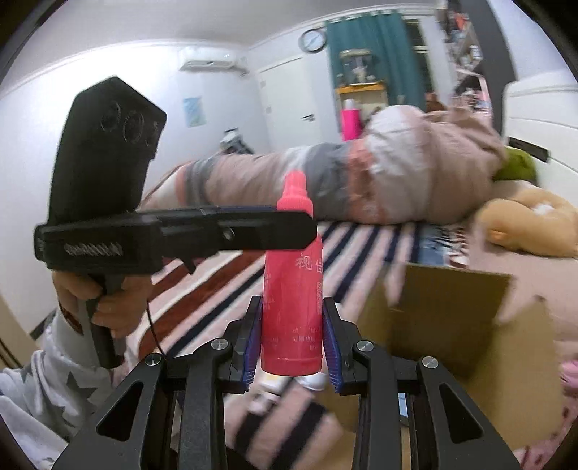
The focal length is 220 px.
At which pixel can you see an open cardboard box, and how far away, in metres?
(444,311), 0.198 metres

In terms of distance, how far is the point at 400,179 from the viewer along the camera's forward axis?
1.700 ft

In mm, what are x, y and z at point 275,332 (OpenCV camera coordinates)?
(-7, 41, 101)

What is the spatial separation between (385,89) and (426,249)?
8.640 ft

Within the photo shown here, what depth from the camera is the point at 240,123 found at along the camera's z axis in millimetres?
2897

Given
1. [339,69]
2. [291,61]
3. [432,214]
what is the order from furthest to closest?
1. [291,61]
2. [339,69]
3. [432,214]

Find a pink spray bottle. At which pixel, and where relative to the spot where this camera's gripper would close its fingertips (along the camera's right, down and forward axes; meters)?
(293,289), offset (0.001, -0.016, -0.026)

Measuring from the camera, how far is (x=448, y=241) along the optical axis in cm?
50.1

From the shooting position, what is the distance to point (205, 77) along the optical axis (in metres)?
2.21

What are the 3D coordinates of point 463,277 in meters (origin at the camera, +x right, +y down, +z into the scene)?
(0.173, 0.031, 0.169)

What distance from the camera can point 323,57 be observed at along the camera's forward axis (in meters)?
2.27

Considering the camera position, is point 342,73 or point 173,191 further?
point 342,73

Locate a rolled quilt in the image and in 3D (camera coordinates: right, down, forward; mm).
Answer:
(379, 174), at (248, -198, 552)

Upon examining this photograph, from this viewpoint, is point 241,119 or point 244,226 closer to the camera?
point 244,226

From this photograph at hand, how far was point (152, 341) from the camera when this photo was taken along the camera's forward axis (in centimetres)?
37.1

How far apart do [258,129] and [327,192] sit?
3.13 m

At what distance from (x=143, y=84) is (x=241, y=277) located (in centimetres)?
265.0

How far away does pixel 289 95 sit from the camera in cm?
289.5

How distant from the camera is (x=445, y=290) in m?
0.19

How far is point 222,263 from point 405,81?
2.91 m
